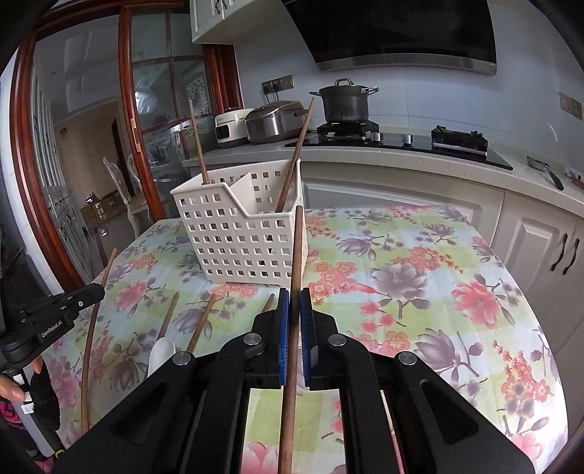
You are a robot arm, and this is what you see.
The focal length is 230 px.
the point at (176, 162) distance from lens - 1335 mm.
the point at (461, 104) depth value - 680 mm.
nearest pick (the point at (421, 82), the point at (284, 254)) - The point at (284, 254).
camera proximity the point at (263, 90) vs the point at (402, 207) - The point at (402, 207).
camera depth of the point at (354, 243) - 363 mm.
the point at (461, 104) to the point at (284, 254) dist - 1112 mm.
